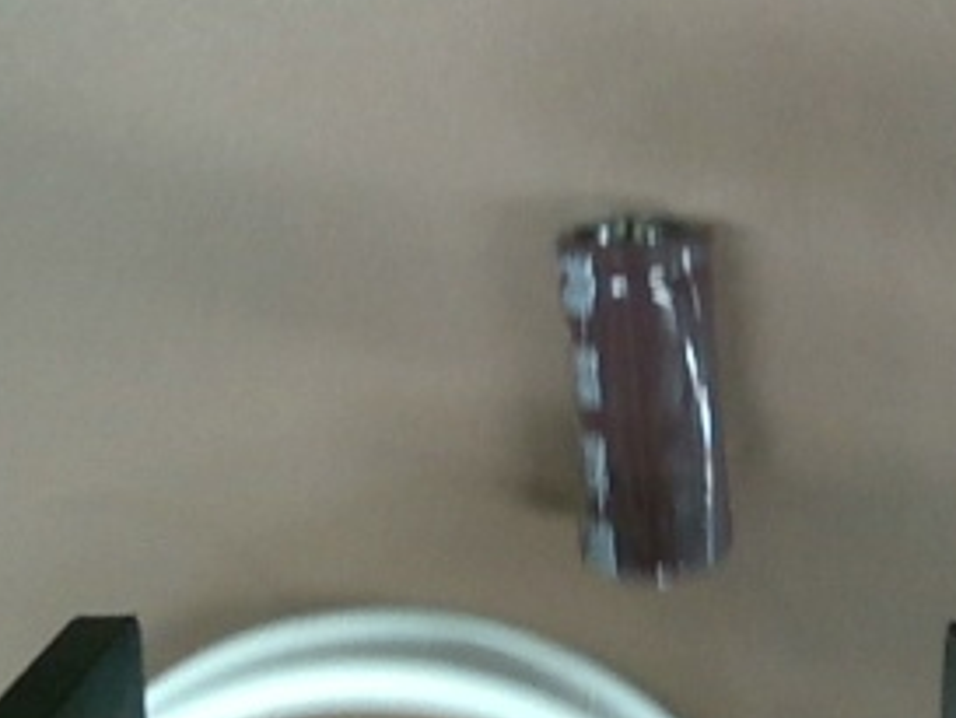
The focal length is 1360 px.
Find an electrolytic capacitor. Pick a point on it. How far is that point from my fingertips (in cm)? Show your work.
Where the fingertips would meet: at (542, 696), depth ~ 16.4 cm
Electrolytic capacitor: at (635, 271), depth ~ 24.3 cm
Ahead = object depth - fingertip depth = 24.3 - 16.4 = 7.9 cm
Right of the fingertips ~ 1.2 cm
Down from the fingertips ~ -4.7 cm
Distance = sqrt(ahead**2 + right**2 + down**2) = sqrt(7.9**2 + 1.2**2 + (-4.7)**2) = 9.3 cm
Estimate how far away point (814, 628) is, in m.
0.28
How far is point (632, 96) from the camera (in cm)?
25.9
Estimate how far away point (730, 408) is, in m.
0.27
